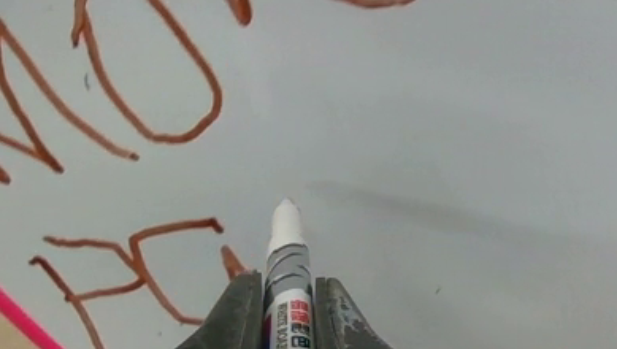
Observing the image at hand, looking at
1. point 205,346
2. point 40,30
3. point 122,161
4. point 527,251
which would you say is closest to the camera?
point 205,346

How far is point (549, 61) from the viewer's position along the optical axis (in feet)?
0.679

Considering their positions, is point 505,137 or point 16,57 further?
point 505,137

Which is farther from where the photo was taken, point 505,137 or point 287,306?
point 505,137

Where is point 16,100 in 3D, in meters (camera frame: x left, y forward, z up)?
(0.081, 0.190, 0.020)

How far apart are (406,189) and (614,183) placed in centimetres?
7.3

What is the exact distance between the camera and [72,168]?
0.204m

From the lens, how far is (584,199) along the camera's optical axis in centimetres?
23.7

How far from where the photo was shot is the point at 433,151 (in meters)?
0.219

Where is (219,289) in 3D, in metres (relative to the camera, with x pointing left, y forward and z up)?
(0.030, 0.236, -0.039)

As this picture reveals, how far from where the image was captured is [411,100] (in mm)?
208

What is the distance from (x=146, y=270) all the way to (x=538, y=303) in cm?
14.6

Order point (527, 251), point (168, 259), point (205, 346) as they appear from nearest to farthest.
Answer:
point (205, 346) → point (168, 259) → point (527, 251)

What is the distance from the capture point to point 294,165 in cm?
21.4

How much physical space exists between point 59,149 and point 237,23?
0.064 meters

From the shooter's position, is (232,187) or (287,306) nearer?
(287,306)

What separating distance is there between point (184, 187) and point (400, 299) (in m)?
0.091

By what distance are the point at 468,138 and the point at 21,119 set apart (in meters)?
0.134

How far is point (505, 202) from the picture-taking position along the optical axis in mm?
233

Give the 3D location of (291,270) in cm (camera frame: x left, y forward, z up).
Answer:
(0.4, 13.9, -1.9)

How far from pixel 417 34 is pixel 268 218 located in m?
0.075

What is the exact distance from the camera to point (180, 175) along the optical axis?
0.210 metres

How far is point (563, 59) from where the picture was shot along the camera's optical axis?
0.207 meters
